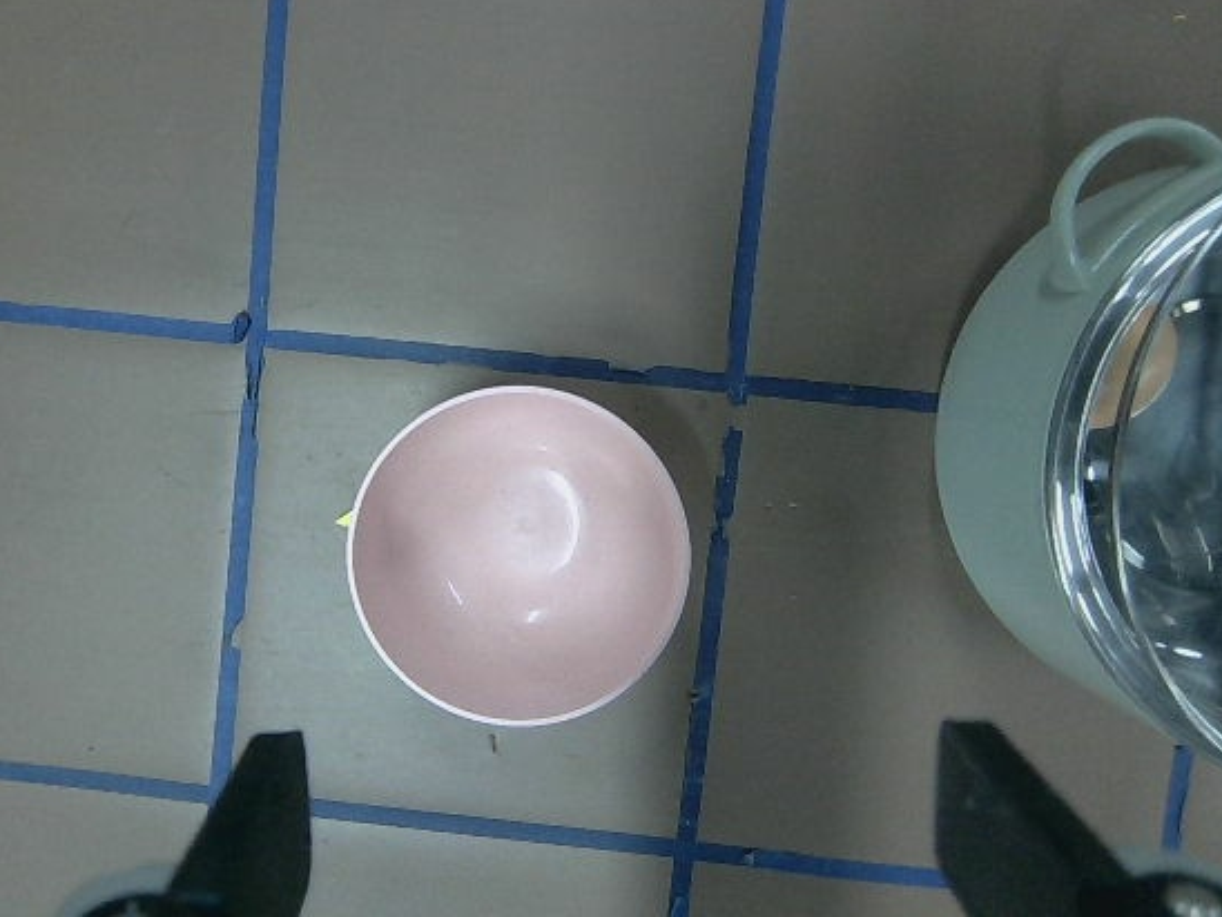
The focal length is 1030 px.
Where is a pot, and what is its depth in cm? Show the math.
Position in the image: (1091, 393)
Opposite edges: (1089, 148), (1089, 686)
Apparent size = 686 − 148 = 538 px
Physical size ≈ 21.0 cm
Depth = focal length × physical size / apparent size = 1030 × 21.0 / 538 = 40.2 cm
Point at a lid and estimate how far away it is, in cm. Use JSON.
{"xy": [1160, 469], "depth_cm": 46.1}
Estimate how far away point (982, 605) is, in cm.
50.7
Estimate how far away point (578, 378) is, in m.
0.508
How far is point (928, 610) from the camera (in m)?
0.508
